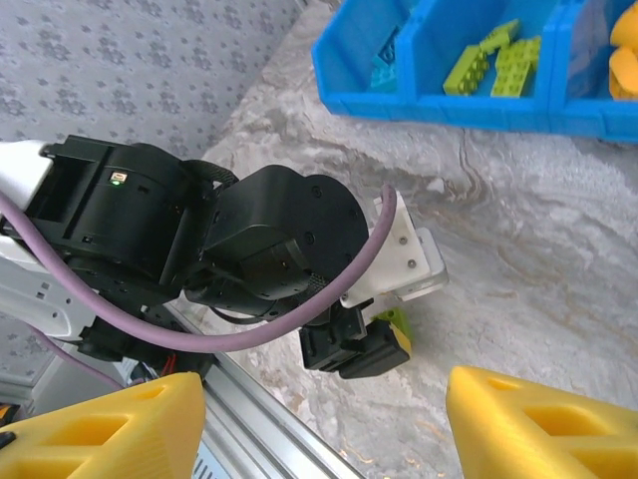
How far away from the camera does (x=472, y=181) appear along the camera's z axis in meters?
0.42

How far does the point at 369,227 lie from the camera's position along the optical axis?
464 mm

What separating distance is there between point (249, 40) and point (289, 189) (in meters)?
0.80

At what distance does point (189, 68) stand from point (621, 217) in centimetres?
76.7

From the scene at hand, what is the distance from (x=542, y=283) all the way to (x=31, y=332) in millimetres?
826

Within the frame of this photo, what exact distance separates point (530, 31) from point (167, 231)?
48.6 cm

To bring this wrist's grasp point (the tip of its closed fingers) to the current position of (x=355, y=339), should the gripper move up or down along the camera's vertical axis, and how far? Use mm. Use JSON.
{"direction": "down", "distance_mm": 40}

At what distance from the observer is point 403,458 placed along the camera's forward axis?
325 mm

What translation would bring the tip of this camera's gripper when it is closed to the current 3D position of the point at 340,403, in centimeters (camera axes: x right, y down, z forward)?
(1.8, 12.4, 28.6)

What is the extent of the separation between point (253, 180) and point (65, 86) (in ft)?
2.13

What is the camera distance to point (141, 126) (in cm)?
74.8

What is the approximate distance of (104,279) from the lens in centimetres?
20.1

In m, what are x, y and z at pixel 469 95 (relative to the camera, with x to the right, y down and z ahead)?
(0.176, -0.171, 0.458)

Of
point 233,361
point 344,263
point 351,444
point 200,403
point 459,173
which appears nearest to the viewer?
point 200,403

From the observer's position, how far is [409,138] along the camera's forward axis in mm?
497

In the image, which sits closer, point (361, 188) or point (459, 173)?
point (459, 173)

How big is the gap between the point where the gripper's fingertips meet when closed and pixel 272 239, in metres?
0.10

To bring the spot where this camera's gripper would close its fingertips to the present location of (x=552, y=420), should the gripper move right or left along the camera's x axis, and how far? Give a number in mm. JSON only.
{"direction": "right", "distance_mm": 42}

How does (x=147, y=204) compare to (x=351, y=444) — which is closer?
(x=147, y=204)

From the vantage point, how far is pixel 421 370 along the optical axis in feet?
1.15

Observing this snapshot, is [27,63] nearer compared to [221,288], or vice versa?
[221,288]

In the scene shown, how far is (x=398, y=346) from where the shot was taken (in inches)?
11.59

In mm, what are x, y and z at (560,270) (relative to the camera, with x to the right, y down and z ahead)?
(203, 26, 326)

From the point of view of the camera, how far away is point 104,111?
0.70 metres

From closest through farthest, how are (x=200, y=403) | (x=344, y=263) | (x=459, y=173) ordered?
(x=200, y=403), (x=344, y=263), (x=459, y=173)

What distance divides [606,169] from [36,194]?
0.43m

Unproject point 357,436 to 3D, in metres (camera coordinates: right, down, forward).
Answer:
(0.034, 0.180, 0.355)
